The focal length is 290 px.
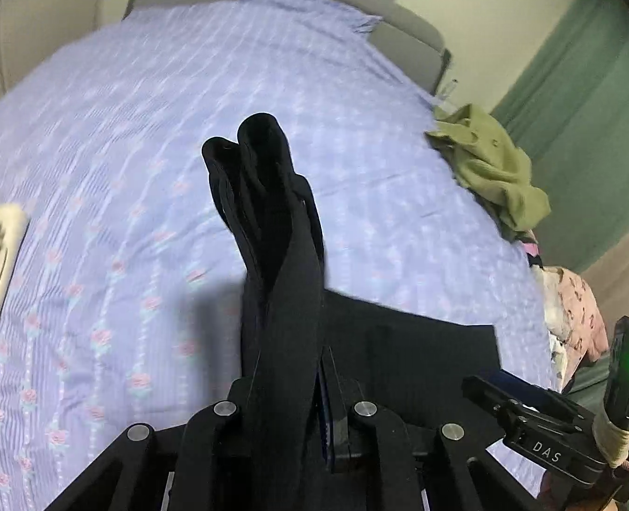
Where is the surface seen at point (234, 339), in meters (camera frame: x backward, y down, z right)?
(-0.295, 0.091, -0.087)

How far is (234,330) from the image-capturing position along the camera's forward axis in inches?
11.81

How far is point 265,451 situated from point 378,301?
35.7cm

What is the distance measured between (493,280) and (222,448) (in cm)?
66.8

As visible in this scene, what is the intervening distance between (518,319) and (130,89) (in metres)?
1.017

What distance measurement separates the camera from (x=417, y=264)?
0.479 m

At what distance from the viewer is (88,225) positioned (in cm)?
28.6

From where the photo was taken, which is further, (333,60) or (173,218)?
(333,60)

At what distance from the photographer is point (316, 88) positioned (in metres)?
0.702

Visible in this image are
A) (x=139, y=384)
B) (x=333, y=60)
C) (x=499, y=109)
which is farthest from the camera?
(x=499, y=109)

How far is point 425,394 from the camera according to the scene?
13.20 inches

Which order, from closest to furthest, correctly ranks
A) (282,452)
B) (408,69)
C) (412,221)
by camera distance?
(282,452)
(412,221)
(408,69)

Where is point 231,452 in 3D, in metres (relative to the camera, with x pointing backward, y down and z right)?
(-0.059, 0.050, -0.021)

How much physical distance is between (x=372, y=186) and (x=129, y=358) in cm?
48.7

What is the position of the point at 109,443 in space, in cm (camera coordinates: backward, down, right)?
(-18.4, 18.2, -20.2)

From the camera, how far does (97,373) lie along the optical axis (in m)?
0.216

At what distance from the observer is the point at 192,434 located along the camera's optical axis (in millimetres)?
58

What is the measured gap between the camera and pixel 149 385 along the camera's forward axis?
234mm

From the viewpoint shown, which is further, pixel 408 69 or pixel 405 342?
pixel 408 69

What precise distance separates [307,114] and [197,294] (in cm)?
47.5

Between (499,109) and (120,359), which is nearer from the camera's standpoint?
(120,359)

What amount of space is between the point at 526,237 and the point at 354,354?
81.6cm

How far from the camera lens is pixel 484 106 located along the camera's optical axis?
1.746 m
